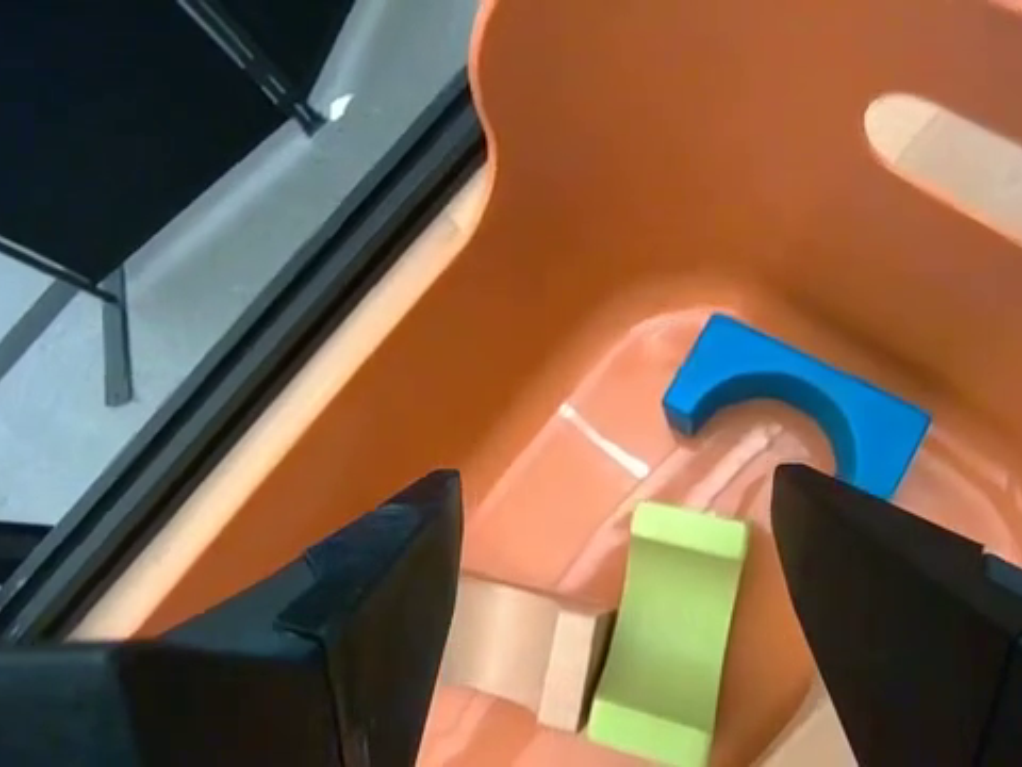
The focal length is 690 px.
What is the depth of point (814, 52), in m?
0.12
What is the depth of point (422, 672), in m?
0.09
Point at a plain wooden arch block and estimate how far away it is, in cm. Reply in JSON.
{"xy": [529, 640], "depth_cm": 18.4}
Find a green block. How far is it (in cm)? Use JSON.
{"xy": [652, 721], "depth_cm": 16.7}
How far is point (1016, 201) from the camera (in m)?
0.20
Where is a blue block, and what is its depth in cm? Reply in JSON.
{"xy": [742, 365], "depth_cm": 17.8}
